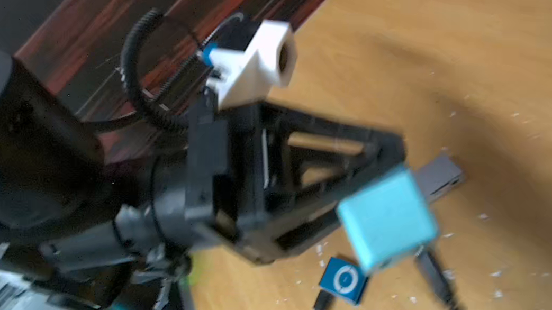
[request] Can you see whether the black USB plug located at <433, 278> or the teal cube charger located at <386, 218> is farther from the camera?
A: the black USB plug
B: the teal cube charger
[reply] A: the black USB plug
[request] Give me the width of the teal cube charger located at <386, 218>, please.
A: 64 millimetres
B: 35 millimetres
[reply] B: 35 millimetres
